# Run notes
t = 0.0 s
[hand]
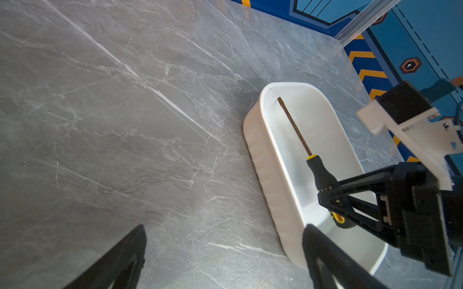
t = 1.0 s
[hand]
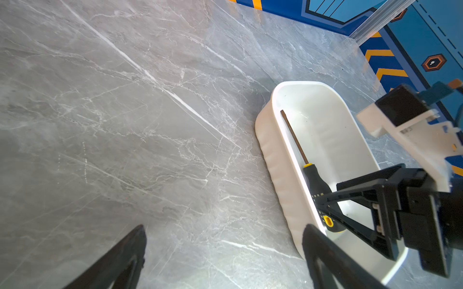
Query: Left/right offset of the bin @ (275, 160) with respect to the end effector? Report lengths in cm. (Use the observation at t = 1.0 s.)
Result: right: 6.6 cm
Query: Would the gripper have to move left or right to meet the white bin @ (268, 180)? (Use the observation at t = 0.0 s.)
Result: right
